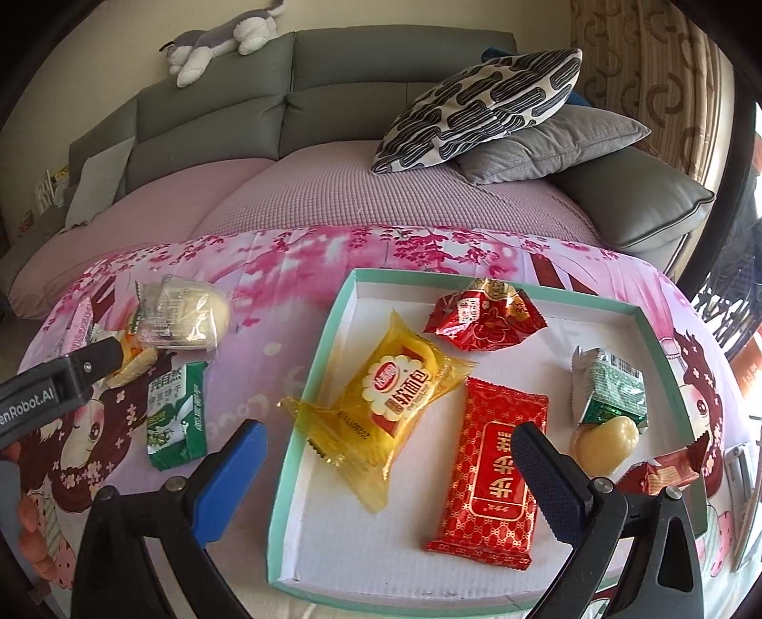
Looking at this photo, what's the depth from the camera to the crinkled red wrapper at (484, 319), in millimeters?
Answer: approximately 198 mm
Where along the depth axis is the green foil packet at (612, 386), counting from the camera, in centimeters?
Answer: approximately 15.8 cm
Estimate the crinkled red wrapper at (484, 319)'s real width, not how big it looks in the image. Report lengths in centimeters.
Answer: approximately 4.9 cm
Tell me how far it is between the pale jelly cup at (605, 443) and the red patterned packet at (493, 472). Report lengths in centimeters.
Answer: approximately 7.5 cm
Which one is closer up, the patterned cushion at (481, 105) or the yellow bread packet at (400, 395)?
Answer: the yellow bread packet
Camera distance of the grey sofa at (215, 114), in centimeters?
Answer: approximately 67.6 cm
